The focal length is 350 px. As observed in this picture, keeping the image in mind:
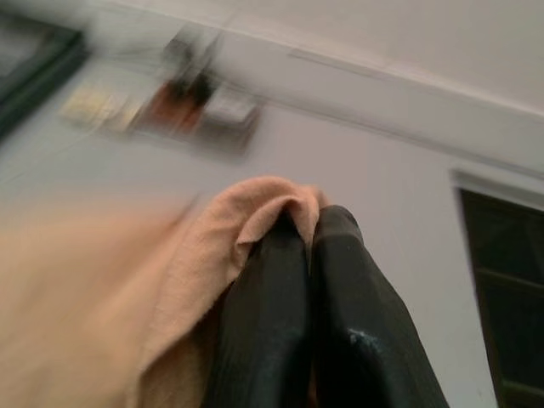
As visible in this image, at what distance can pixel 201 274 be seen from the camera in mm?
70

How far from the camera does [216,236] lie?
0.074 meters

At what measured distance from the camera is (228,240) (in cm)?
7.4

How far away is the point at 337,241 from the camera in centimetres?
6.9

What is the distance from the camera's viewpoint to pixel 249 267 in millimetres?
66

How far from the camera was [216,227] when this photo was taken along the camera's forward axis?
7.5 cm

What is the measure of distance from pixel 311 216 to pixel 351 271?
0.67 inches

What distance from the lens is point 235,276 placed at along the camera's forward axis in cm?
7.2

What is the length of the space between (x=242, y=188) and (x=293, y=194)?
1.2cm

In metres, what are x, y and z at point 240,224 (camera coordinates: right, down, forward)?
(-0.007, 0.006, 0.076)

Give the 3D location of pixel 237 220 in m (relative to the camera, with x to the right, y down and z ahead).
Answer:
(-0.007, 0.005, 0.076)

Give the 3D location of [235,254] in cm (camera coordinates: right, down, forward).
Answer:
(-0.7, 1.2, 7.2)

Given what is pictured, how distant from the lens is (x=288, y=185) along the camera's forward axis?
0.264 ft

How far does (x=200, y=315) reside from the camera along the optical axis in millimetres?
66

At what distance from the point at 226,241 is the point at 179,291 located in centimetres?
1.4
